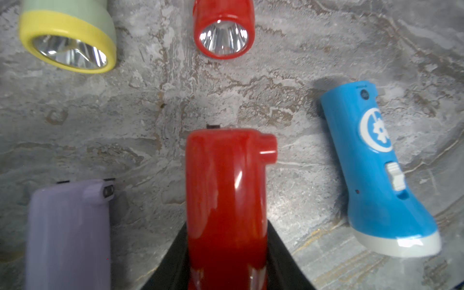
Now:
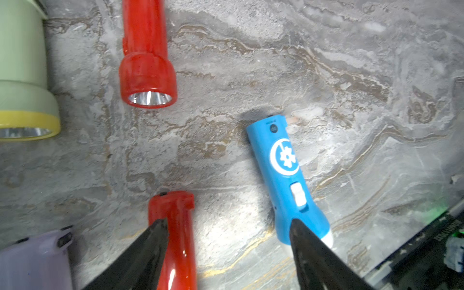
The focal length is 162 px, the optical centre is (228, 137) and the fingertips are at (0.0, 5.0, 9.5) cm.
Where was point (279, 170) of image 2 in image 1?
[371, 144]
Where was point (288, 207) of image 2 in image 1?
[380, 191]
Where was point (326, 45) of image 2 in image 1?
[411, 18]
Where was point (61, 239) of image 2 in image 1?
[106, 188]
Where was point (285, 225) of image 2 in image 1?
[375, 211]
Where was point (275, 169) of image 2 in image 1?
[366, 142]
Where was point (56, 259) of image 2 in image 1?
[98, 211]
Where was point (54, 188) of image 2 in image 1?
[99, 132]
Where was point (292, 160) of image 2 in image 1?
[385, 135]
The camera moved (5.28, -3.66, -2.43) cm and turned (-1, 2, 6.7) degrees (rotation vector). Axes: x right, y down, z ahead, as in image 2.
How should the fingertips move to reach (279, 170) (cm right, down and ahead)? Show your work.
Match in image 1: (371, 144)
Lens distortion: small
With the camera's turn undone = (371, 144) rotated by (1, -2, -6.7) degrees = (361, 125)
Parallax in x = 361 - 279 = 82 px
Pixels from centre = 361 - 228 = 133 px
Depth = (focal length * move right - pixels from centre * move ahead) / parallax = (162 * 5.28 - 133 * (-2.43)) / 82 = (855.36 - (-323.19)) / 82 = 1178.55 / 82 = 14.4 cm
Right of the camera = (x - centre x) * depth / focal length = (279 - 228) * 14.4 / 162 = 4.5 cm
Down from the camera = (y - centre y) * depth / focal length = (170 - 137) * 14.4 / 162 = 2.9 cm
Offset = (right, down, depth) - fingertips = (4.5, 2.9, 14.4) - (0.0, 5.0, 9.5) = (4.5, -2.1, 4.9) cm
Is that point where the fingertips would close? no
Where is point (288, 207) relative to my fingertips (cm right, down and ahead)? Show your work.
Match in image 1: (380, 191)
Lens distortion: small
With the camera's turn undone = (380, 191) rotated by (1, -2, -6.7) degrees = (374, 169)
Parallax in x = 374 - 288 = 86 px
Pixels from centre = 374 - 228 = 146 px
Depth = (focal length * move right - pixels from centre * move ahead) / parallax = (162 * 5.28 - 146 * (-2.43)) / 86 = (855.36 - (-354.78)) / 86 = 1210.14 / 86 = 14.1 cm
Right of the camera ~ 5.2 cm
Down from the camera ~ 5.8 cm
Offset = (right, down, depth) - fingertips = (5.2, 5.8, 14.1) - (0.0, 5.0, 9.5) = (5.2, 0.8, 4.6) cm
Is that point where the fingertips would close? no
